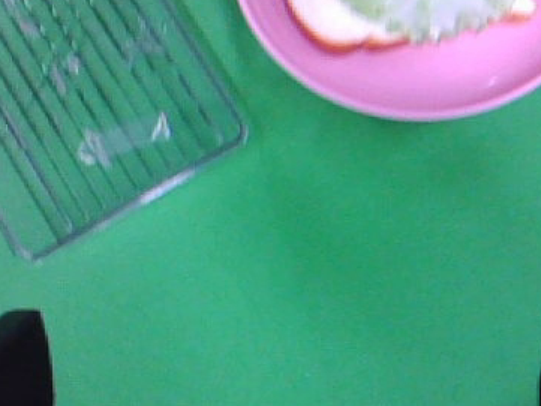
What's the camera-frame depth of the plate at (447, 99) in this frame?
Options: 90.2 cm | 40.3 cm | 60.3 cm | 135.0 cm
40.3 cm
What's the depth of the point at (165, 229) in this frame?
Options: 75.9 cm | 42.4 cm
42.4 cm
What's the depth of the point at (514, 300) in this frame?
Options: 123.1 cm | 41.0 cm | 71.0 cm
41.0 cm
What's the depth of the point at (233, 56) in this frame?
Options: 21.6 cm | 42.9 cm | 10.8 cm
42.9 cm
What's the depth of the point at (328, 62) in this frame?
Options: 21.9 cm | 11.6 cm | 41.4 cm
41.4 cm
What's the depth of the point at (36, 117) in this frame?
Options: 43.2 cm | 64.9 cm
43.2 cm
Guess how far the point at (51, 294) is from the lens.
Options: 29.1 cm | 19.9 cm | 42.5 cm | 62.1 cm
42.5 cm
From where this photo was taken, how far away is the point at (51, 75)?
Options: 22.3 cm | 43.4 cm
43.4 cm
